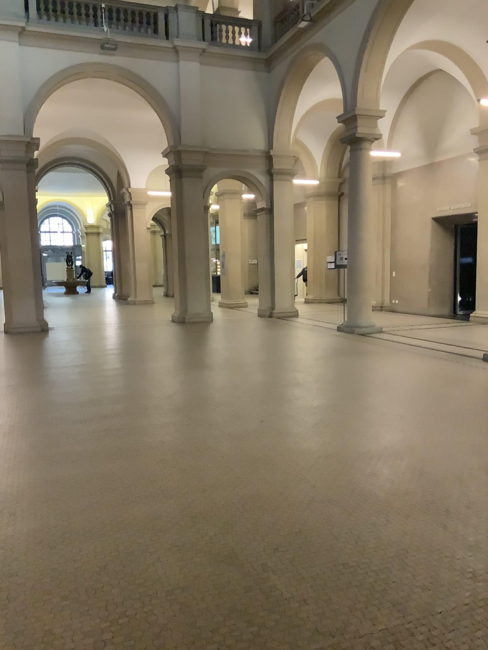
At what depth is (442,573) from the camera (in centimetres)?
268

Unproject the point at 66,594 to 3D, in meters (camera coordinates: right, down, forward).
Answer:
(-0.85, 1.32, 2.58)

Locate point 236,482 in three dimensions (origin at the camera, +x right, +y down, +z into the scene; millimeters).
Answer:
(-47, 1176, 3848)

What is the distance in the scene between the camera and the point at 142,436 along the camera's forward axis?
15.8 feet

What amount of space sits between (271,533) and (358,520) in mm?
542

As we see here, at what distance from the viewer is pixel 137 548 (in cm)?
297

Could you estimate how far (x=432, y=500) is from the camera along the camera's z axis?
3480mm

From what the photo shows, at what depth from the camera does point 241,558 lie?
9.36 feet

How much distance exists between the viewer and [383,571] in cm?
270

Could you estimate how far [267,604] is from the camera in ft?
8.11

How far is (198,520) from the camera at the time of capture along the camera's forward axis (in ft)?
10.8

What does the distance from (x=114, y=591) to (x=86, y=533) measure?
2.11 ft

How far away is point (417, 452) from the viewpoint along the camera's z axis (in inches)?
170

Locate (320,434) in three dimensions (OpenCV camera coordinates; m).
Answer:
(0.69, 1.04, 4.83)
